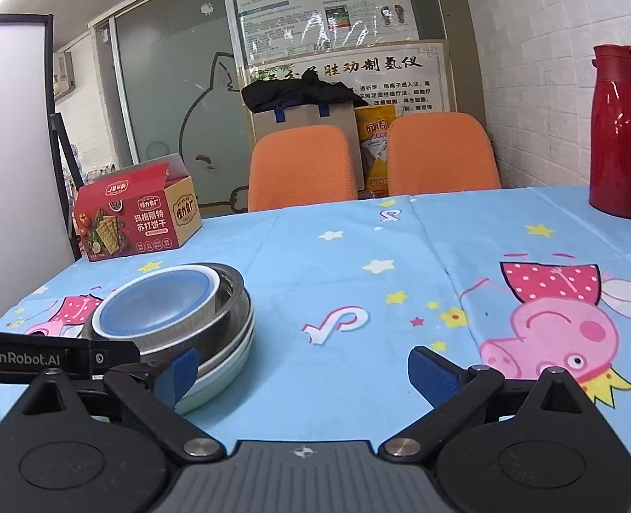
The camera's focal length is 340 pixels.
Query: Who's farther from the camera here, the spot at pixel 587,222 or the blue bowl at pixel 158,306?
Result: spot at pixel 587,222
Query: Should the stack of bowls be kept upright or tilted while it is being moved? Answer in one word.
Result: Upright
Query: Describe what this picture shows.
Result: A black robot gripper faces a table with a blue cartoon-patterned cover, holding a stack of bowls, a cardboard box and a tall bottle-like container, with two chairs behind it.
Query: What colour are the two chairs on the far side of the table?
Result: Orange
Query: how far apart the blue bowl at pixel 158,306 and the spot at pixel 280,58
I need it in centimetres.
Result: 143.1
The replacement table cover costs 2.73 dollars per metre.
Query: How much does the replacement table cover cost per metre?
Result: It costs 2.73 dollars per metre.
